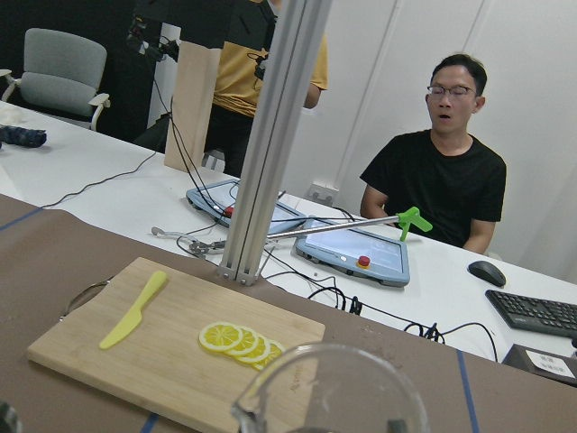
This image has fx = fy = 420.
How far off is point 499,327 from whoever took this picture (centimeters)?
99.8 cm

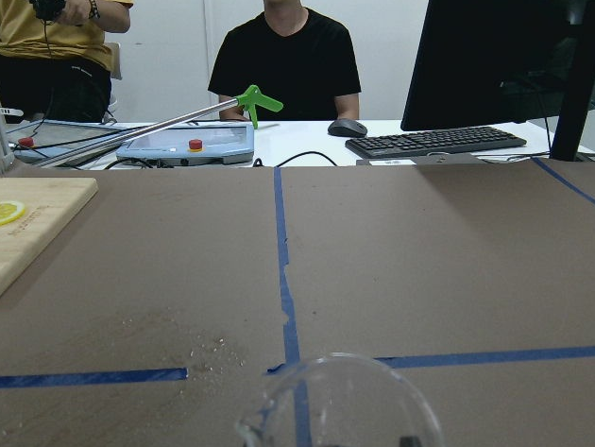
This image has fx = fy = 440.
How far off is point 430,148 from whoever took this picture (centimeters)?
102.2 cm

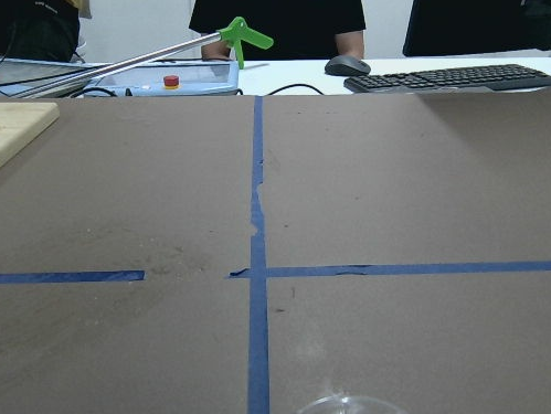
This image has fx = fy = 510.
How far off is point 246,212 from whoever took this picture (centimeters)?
39.4 cm

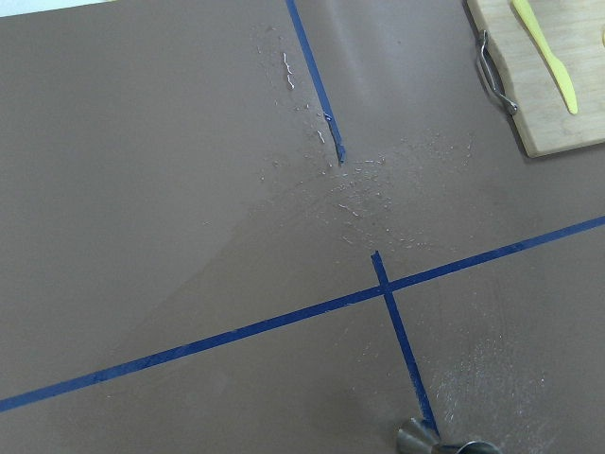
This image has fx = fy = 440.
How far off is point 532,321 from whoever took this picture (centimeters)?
49.1 cm

